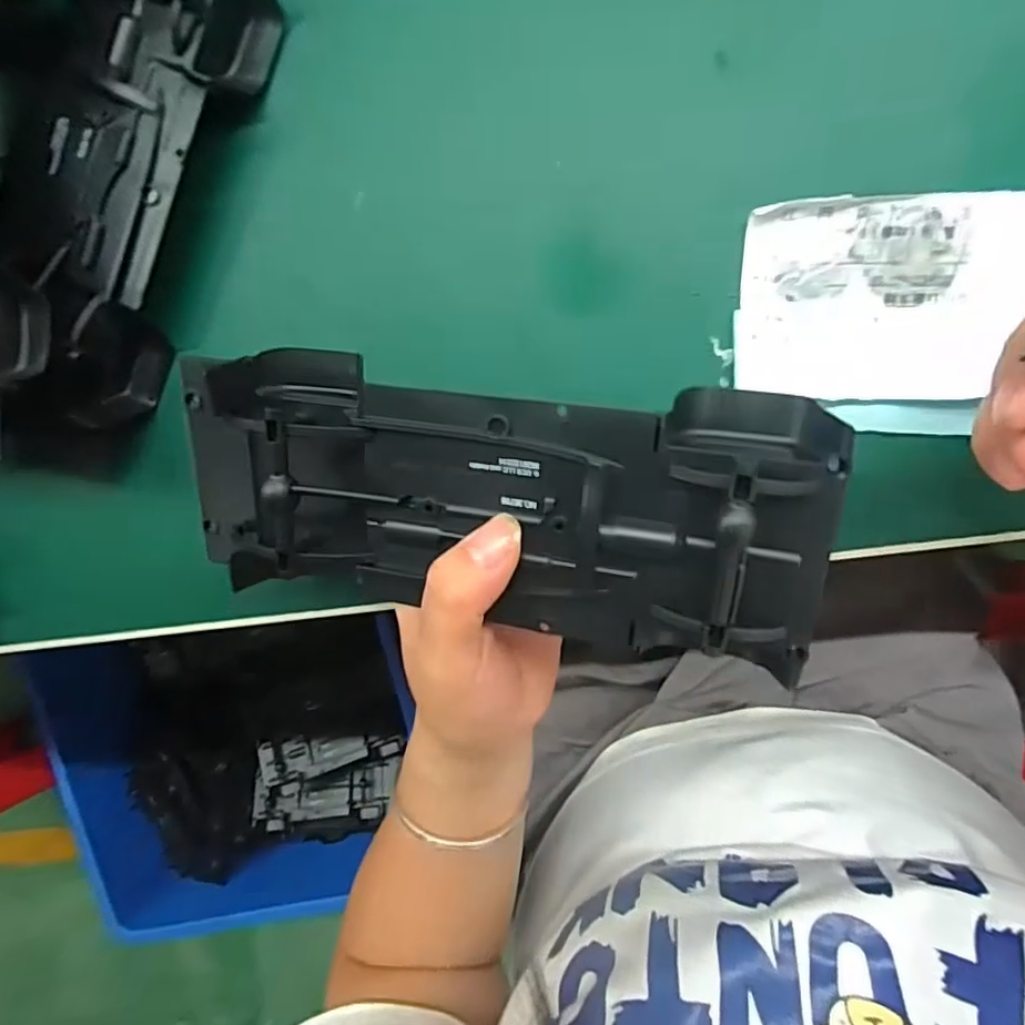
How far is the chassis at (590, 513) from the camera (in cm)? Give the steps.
Opposite edges: (192, 446), (832, 547)
True span ≈ 18.2 cm
Span in pixels = √((832 - 192)² + (547 - 446)²) = 648 px
Focal length ≈ 630 px
Depth = focal length · true span / span in pixels = 630 · 18.2 / 648 = 17.7 cm
